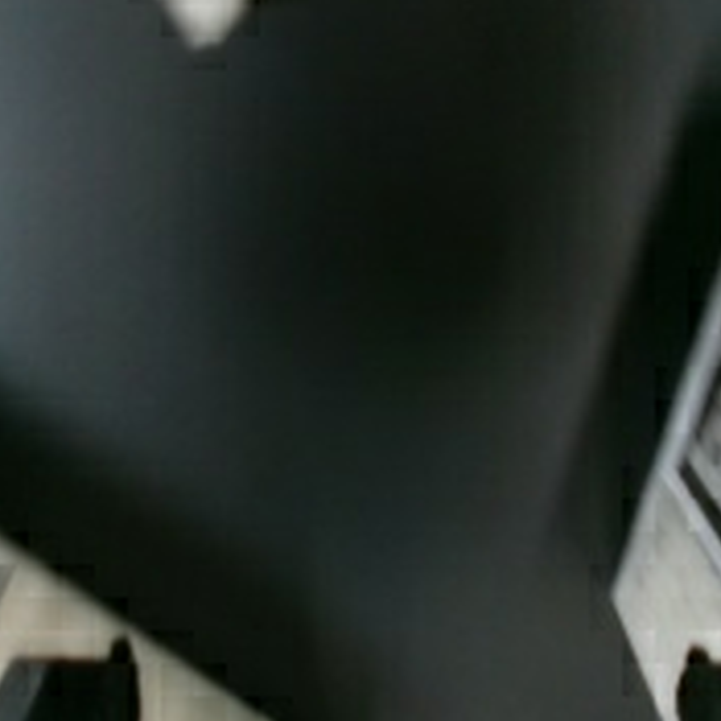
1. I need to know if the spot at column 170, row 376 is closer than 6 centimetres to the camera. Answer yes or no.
No
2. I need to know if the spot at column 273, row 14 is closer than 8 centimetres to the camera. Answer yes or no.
No
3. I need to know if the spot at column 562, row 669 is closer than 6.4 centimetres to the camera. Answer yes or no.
No
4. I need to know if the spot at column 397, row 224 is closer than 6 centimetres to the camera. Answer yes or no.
No
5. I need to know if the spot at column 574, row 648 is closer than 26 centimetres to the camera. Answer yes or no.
Yes
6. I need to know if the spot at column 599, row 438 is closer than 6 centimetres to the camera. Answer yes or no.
No
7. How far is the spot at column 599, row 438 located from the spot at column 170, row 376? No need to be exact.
The straight-line distance between the spot at column 599, row 438 and the spot at column 170, row 376 is 9 centimetres.
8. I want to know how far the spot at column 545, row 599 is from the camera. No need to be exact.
Seen from the camera, the spot at column 545, row 599 lies at a depth of 14 centimetres.
